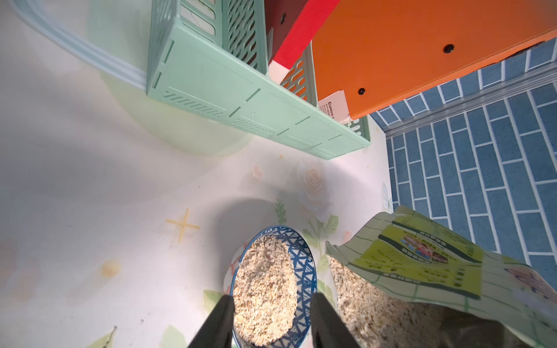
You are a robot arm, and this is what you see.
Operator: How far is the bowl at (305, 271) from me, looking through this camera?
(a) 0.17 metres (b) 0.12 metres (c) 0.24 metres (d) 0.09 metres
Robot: c
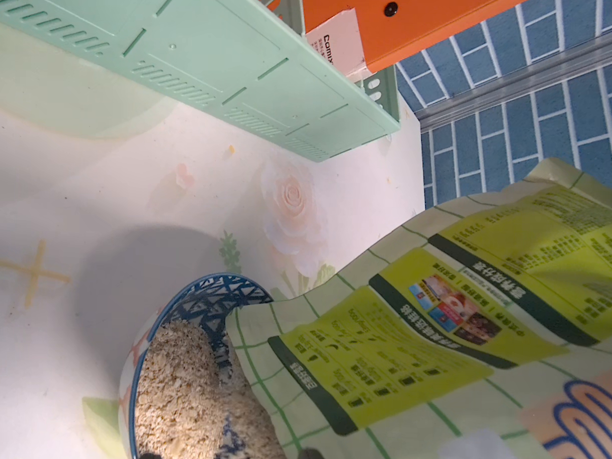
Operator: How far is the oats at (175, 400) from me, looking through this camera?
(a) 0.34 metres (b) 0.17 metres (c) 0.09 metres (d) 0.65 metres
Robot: b
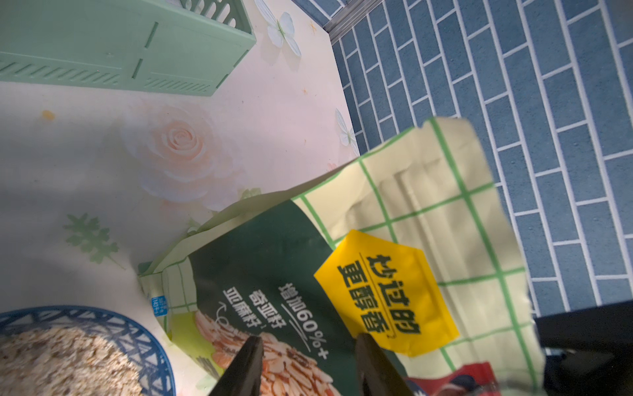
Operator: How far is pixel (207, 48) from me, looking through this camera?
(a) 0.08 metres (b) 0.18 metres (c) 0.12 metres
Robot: b
